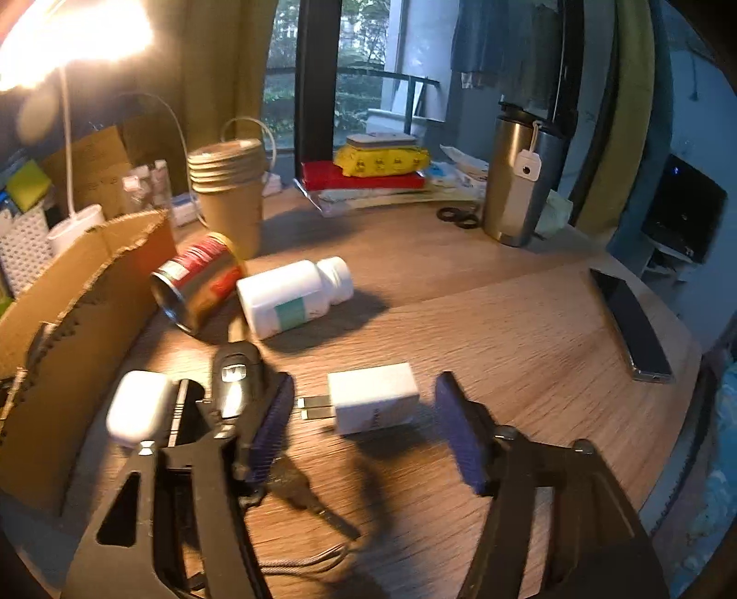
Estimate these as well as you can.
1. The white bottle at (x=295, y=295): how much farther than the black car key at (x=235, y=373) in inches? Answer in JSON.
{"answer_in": 1.1}
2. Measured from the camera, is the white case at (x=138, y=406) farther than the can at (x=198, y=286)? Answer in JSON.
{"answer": false}
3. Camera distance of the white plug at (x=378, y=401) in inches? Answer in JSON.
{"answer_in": 4.8}
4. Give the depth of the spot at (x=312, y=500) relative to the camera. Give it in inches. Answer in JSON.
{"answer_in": 4.3}
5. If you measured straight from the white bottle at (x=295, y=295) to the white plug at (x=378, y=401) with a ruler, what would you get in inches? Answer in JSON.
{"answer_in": 3.5}
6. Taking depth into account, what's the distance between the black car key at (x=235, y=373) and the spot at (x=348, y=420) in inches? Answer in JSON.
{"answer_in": 2.8}
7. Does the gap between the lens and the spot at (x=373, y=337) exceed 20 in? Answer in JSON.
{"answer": false}
